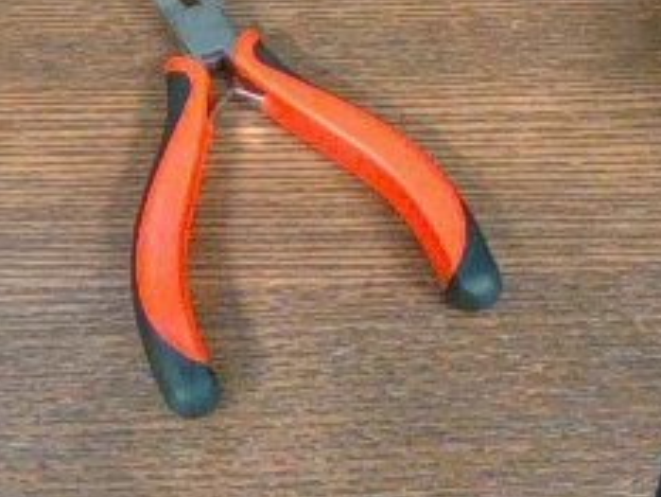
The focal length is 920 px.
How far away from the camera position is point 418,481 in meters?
0.19

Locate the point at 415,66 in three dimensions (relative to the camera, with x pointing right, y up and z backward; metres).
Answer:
(0.020, 0.044, -0.224)

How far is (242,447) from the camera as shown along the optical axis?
0.613ft

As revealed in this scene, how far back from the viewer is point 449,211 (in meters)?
0.19

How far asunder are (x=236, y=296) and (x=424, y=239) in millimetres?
41

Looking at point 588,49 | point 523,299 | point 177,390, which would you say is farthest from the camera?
point 588,49

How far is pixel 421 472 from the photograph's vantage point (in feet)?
0.61

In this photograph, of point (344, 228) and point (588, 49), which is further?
point (588, 49)

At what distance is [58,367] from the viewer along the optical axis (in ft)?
0.63

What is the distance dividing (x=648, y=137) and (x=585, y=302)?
1.75 inches

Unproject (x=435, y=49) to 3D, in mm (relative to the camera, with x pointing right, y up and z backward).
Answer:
(25, 49, -226)

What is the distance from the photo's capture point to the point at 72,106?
8.55 inches

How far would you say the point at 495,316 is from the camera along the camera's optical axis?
200mm

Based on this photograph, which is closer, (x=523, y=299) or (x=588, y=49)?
(x=523, y=299)

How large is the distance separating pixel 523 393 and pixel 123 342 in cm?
8.3

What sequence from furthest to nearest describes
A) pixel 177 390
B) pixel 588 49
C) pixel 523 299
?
pixel 588 49, pixel 523 299, pixel 177 390

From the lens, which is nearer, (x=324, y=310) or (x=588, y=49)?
(x=324, y=310)

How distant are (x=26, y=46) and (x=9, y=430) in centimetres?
9.6

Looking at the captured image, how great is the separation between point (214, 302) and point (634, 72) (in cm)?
11.3

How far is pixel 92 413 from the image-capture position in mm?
188

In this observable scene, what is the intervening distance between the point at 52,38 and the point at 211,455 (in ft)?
0.37

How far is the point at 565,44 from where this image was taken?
0.23 metres

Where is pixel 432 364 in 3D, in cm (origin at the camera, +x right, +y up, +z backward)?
(2.0, -2.3, -19.5)
